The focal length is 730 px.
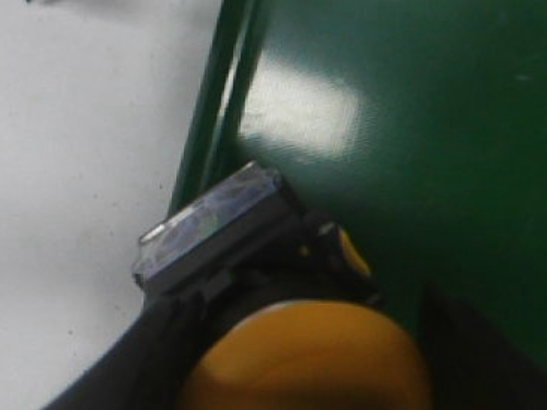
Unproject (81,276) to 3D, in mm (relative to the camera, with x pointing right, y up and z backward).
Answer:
(-69, -25, -268)

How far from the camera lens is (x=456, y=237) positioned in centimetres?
21.1

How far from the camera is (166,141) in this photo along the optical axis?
0.263m

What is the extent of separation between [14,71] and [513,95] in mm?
163

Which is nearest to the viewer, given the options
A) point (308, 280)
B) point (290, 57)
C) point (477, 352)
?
point (477, 352)

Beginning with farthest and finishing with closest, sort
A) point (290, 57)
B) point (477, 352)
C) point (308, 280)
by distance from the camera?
point (290, 57)
point (308, 280)
point (477, 352)

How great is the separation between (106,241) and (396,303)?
0.364ft

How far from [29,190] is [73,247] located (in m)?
0.025

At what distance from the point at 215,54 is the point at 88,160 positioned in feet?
0.272

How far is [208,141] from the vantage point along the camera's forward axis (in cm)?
19.8

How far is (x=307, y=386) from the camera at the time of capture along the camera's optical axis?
0.343 ft

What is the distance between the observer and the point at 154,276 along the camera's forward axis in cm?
14.7

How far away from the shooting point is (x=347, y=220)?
0.673 feet

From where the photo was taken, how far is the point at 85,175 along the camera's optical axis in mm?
261

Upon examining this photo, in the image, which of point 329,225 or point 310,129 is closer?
point 329,225

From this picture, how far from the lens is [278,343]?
105 millimetres

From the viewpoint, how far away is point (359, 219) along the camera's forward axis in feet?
0.674

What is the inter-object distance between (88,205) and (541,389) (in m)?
0.200

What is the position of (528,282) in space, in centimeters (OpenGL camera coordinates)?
(7.6, -2.3, -21.7)

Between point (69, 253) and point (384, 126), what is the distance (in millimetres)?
128

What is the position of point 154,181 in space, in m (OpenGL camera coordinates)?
(-0.042, 0.008, -0.265)

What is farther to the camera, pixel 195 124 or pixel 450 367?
pixel 195 124
